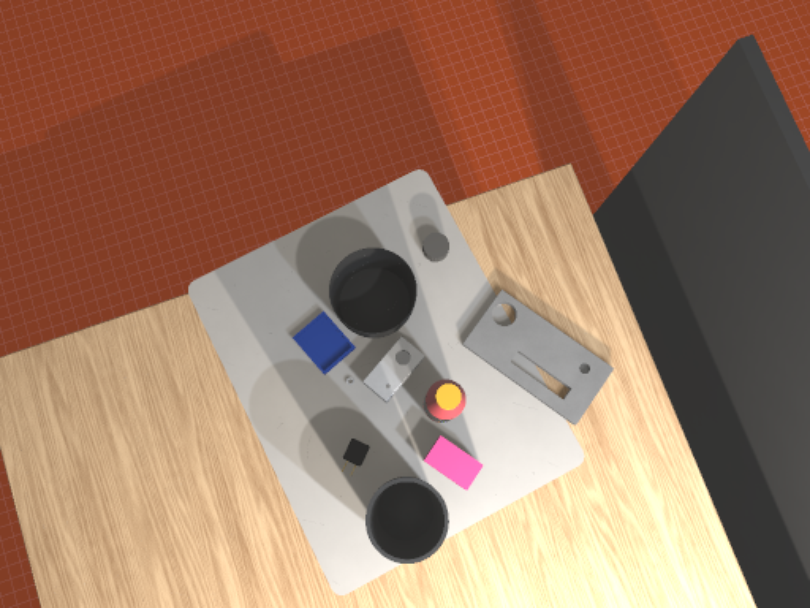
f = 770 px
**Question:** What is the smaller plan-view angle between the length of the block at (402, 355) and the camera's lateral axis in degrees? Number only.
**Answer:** 50

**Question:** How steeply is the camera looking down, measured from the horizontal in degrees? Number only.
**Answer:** 79

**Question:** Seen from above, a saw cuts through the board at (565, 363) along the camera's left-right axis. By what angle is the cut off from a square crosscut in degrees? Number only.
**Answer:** 57

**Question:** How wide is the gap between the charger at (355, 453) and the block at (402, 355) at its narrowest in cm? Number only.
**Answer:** 6

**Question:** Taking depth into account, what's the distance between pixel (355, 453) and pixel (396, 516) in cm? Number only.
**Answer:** 10

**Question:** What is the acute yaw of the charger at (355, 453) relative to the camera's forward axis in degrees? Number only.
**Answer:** 21

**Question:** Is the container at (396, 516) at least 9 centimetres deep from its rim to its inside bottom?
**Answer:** yes

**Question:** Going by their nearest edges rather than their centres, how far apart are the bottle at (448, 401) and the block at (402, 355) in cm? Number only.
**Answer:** 3

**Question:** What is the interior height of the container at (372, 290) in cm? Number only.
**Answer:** 8

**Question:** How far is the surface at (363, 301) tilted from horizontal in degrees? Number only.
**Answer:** 0

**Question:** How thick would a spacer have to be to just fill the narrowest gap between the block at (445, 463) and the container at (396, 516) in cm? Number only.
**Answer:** 2

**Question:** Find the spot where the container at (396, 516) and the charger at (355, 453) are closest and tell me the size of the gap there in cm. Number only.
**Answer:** 4

